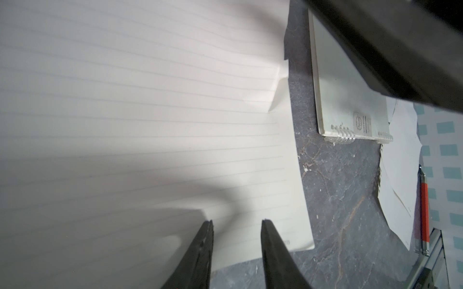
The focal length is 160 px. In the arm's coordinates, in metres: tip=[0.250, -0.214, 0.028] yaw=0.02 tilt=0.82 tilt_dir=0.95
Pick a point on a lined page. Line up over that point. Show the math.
Lined page: at (147, 131)
Where the gripper would land: (221, 224)
Error right in the picture: about -0.048 m
Error up in the picture: about 0.053 m
Picture right, in the arm's axes = (cos(yaw), sin(yaw)) = (cos(0.02), sin(0.02)) = (1.000, 0.020)
Picture up, in the arm's axes = (-sin(yaw), cos(yaw)) = (-0.020, 1.000)
Move = error right * picture right + error up * picture up = -0.048 * (1.000, 0.020) + 0.053 * (-0.020, 1.000) = (-0.049, 0.052) m
Goal = tip + move = (0.250, -0.214) + (-0.049, 0.052) = (0.201, -0.162) m
Length of the move = sqrt((-0.049)^2 + 0.052^2) = 0.071 m
Lined up to begin with (within 0.02 m)? 0.071 >= 0.02, so no
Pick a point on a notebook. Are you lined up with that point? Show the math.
Notebook: at (349, 105)
Where the gripper would land: (221, 224)
Error right in the picture: about 0.184 m
Error up in the picture: about 0.110 m
Picture right, in the arm's axes = (cos(yaw), sin(yaw)) = (cos(0.02), sin(0.02)) = (1.000, 0.020)
Picture up, in the arm's axes = (-sin(yaw), cos(yaw)) = (-0.020, 1.000)
Move = error right * picture right + error up * picture up = 0.184 * (1.000, 0.020) + 0.110 * (-0.020, 1.000) = (0.182, 0.114) m
Goal = tip + move = (0.250, -0.214) + (0.182, 0.114) = (0.432, -0.100) m
Length of the move = sqrt(0.182^2 + 0.114^2) = 0.215 m
Lined up (within 0.02 m)? 0.215 >= 0.02, so no
